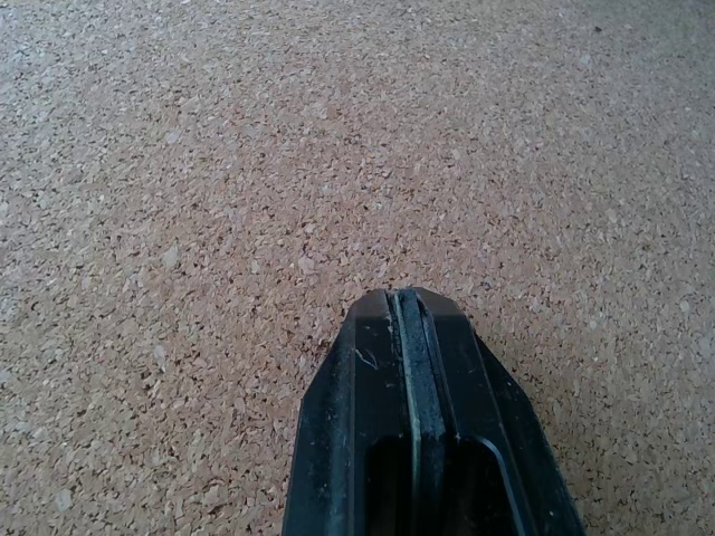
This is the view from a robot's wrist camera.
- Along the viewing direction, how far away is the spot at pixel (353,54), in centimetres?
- ~14.7 cm
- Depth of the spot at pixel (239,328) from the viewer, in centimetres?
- ~10.2 cm
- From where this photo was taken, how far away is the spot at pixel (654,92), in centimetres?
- ~15.2 cm
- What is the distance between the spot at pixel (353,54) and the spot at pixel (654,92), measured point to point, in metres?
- ~0.106 m
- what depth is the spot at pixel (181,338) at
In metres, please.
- ~0.100 m
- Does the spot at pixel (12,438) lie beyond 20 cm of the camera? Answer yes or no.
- No
